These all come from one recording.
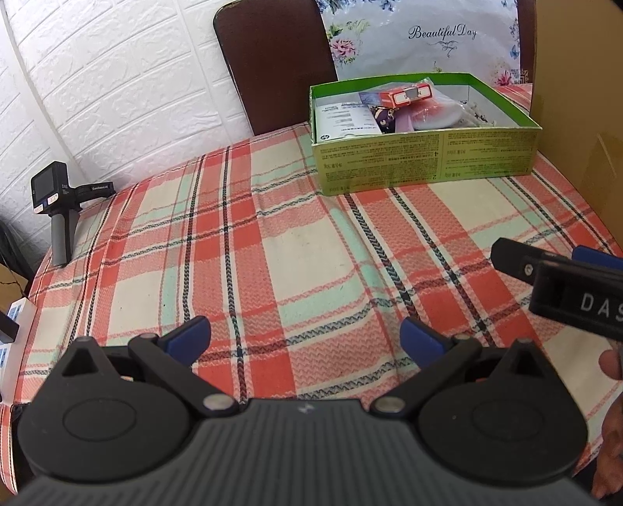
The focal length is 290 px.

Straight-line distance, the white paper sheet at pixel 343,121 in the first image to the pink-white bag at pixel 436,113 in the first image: 11.4 cm.
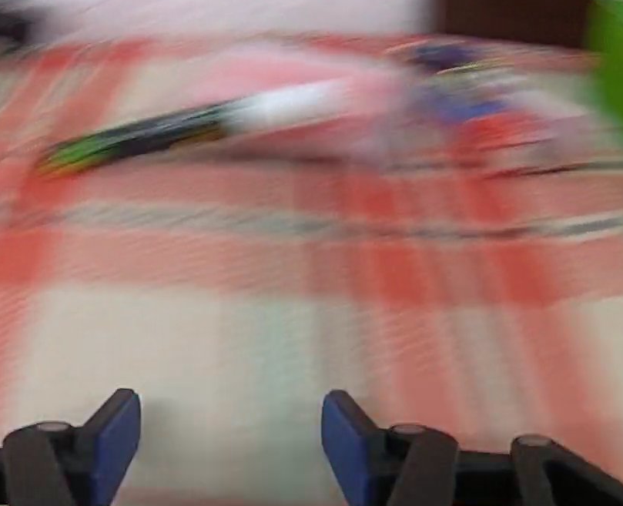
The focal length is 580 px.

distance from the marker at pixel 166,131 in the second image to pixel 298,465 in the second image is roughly 15.0 cm
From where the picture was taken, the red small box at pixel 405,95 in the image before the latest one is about 27.8 cm away.
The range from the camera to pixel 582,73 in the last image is 36.6 cm.
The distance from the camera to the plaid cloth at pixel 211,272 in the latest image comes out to 20.7 cm.
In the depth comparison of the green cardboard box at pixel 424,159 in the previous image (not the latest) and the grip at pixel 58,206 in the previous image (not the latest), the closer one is the green cardboard box.
